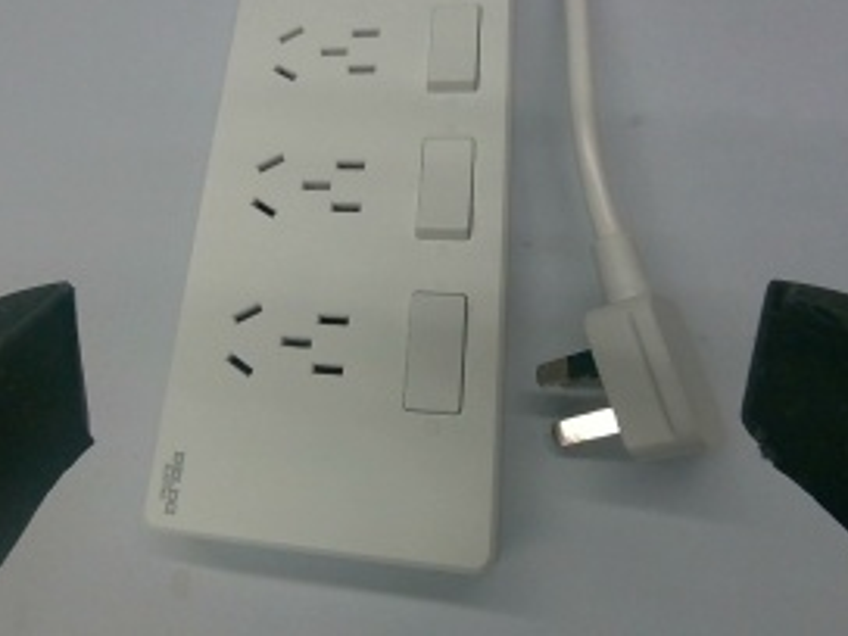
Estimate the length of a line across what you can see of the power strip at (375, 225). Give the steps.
Real size ≈ 8.4 cm
Endpoints: (201, 219), (506, 230)
Size in the image = √((506 − 201)² + (230 − 219)²) = 305 px
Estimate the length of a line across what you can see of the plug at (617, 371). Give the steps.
Real size ≈ 3.2 cm
Endpoints: (600, 311), (641, 455)
Size in the image = √((641 − 600)² + (455 − 311)²) = 150 px
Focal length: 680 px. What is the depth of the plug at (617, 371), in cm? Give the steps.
Depth = focal length × real size ÷ size in the image = 680 × 3.2 ÷ 150 = 14.5 cm
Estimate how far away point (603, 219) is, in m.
0.17
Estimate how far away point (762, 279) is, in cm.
18.0
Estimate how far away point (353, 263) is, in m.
0.18
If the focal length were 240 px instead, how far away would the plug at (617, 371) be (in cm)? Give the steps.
Depth = focal length × real size ÷ size in the image = 240 × 3.2 ÷ 150 = 5.1 cm
